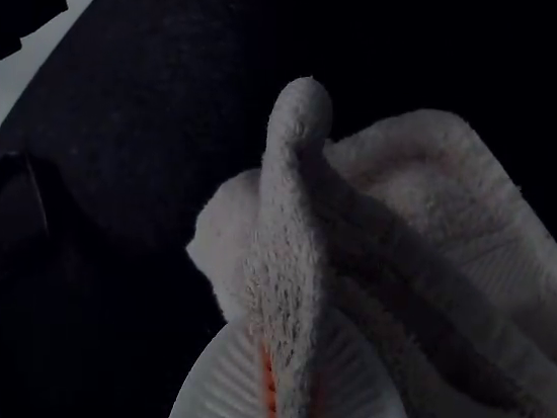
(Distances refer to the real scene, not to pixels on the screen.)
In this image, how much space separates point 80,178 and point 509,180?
249 mm

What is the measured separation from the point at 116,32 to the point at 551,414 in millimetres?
342

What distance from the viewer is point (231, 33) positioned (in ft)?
0.933

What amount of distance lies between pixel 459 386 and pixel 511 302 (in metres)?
0.042

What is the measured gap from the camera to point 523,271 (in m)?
0.170

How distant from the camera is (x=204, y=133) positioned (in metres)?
0.274

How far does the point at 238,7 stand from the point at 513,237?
0.194 meters

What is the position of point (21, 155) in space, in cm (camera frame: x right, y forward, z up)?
(-18.5, 36.3, 4.0)

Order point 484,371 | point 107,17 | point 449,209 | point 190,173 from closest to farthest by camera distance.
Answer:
point 484,371
point 449,209
point 190,173
point 107,17

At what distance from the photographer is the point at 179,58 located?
0.995 ft

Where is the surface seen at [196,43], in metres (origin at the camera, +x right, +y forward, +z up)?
(-0.046, 0.298, 0.093)

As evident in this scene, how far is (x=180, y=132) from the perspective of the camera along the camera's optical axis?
0.933ft

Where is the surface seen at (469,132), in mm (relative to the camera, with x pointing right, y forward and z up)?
(67, 185, 27)

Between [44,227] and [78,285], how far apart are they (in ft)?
0.202

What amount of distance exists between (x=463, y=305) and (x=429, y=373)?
21mm

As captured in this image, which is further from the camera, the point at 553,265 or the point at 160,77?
the point at 160,77

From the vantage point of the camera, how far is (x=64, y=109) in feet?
1.189

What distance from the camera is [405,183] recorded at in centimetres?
18.9

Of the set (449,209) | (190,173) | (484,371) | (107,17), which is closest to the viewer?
(484,371)

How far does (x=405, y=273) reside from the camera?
147mm

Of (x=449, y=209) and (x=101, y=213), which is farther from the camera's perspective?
(x=101, y=213)

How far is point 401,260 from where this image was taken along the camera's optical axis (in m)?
0.147

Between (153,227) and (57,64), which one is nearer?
(153,227)
